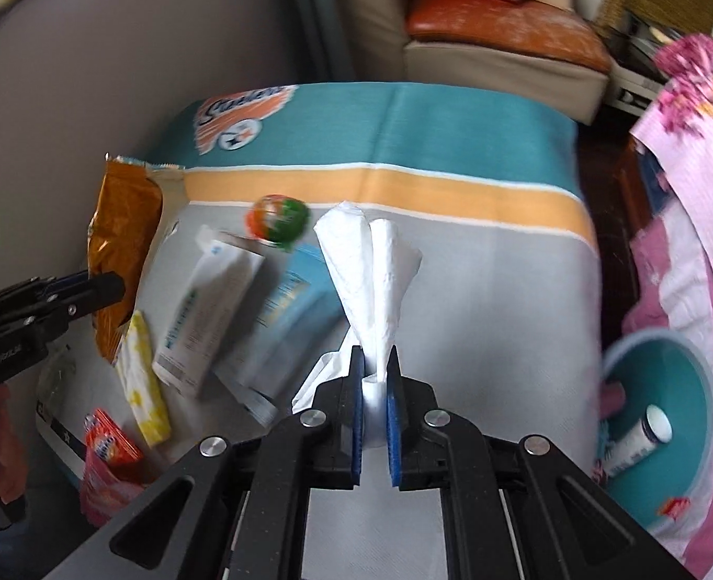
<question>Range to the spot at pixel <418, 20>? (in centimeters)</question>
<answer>67.0</answer>
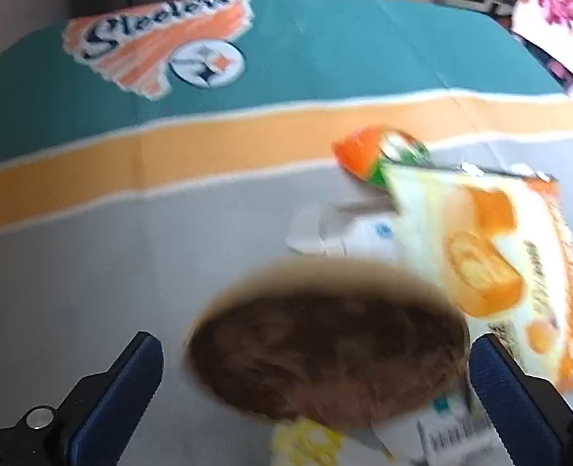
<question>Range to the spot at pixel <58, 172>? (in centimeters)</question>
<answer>21.7</answer>
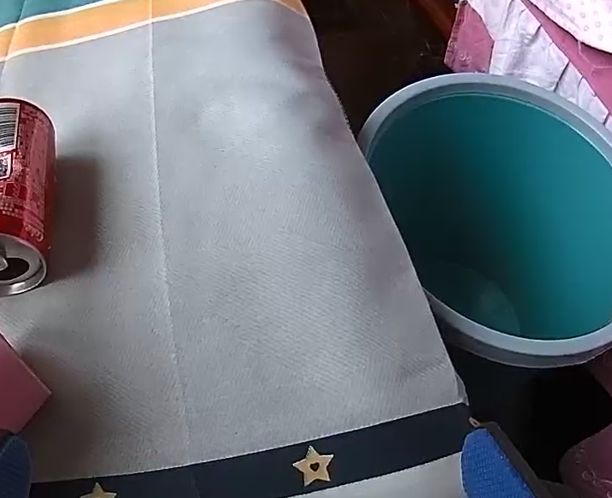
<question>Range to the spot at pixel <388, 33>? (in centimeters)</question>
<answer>115.8</answer>
